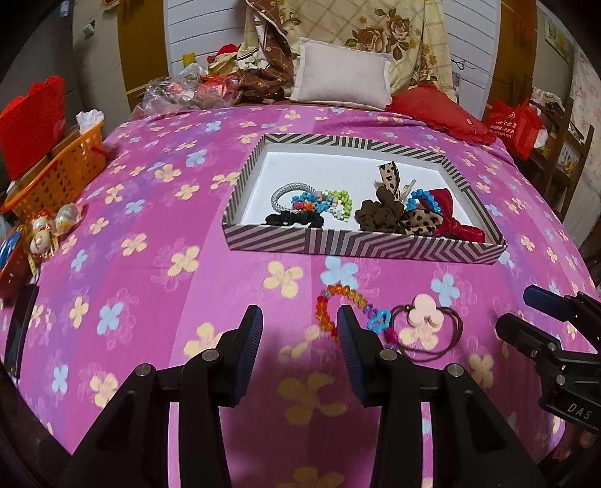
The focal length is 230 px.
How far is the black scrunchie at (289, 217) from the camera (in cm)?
24.6
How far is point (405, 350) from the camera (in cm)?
16.4
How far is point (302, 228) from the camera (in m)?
0.198
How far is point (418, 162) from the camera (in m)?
0.355
